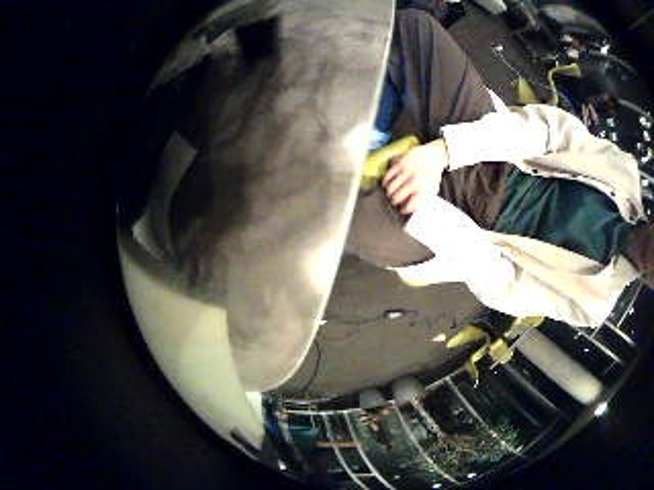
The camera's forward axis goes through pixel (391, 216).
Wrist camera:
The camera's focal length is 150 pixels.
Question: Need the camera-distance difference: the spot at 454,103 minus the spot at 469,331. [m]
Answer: Roughly -1.50 m.

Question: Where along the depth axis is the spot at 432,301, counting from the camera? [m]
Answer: The camera is 1.28 m from the spot at 432,301.

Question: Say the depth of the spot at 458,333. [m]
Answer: Maybe 1.81 m.

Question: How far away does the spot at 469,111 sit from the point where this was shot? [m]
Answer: The camera is 0.27 m from the spot at 469,111.

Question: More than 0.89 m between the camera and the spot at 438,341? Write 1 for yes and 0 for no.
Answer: 1

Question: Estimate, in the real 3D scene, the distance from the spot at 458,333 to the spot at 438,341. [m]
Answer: Around 0.40 m, point to point.

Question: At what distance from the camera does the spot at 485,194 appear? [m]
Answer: About 0.31 m from the camera.

